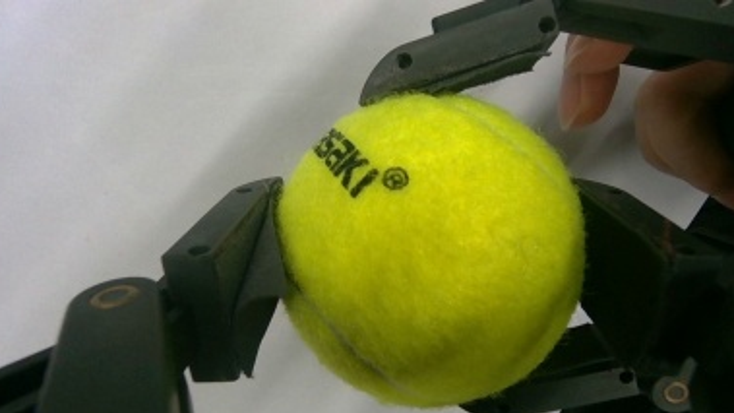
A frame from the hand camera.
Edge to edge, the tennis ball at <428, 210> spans 0.048 m.
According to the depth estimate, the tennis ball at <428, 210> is 0.059 m from the camera.
